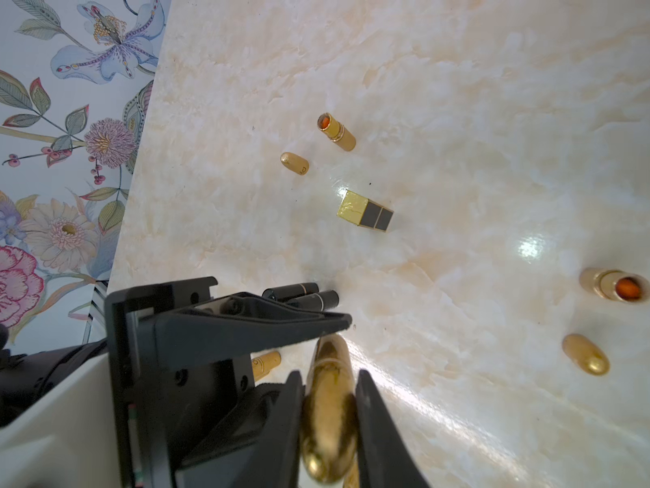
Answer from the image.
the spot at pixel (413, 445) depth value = 10 inches.
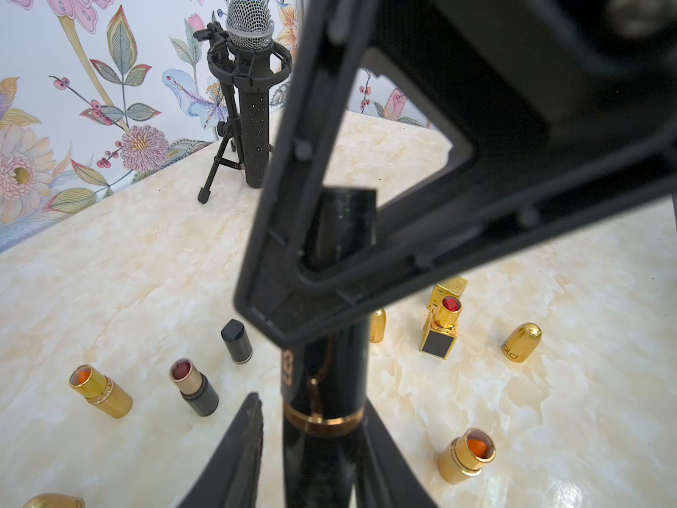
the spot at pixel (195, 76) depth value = 21 inches.
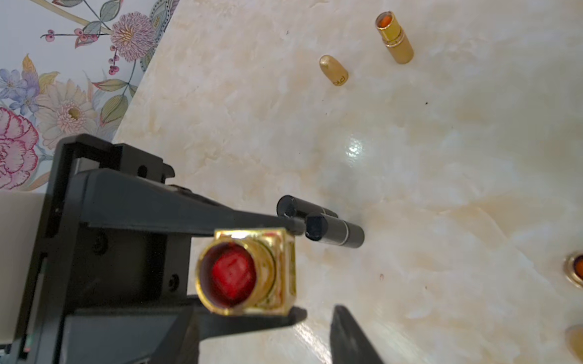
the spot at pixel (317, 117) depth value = 14 inches.
